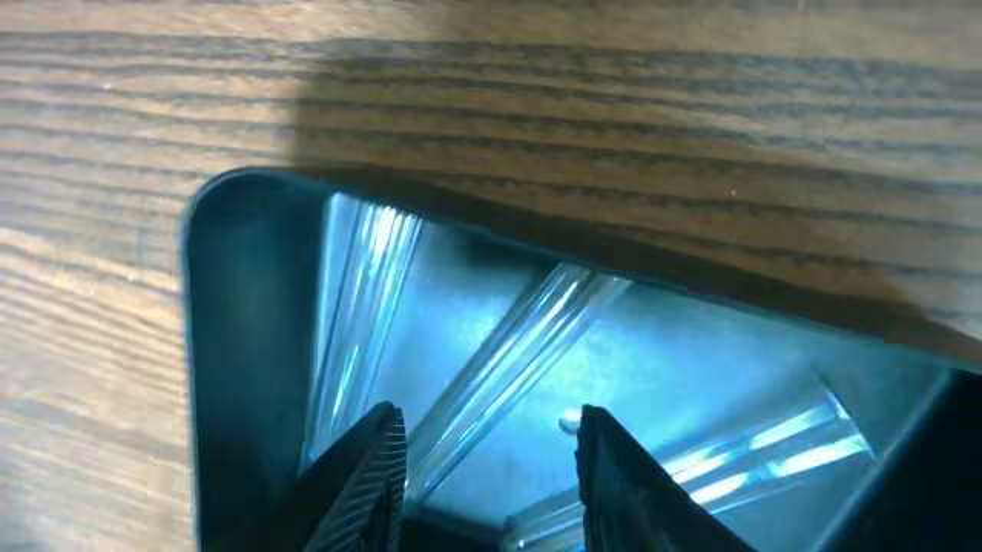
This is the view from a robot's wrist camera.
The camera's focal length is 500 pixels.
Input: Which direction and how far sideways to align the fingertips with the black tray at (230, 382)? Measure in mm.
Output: 68 millimeters left
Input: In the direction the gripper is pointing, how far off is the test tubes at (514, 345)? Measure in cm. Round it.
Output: Roughly 5 centimeters
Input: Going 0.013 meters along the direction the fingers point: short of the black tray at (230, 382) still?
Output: Yep
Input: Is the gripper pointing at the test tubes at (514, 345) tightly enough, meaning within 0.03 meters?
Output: Yep
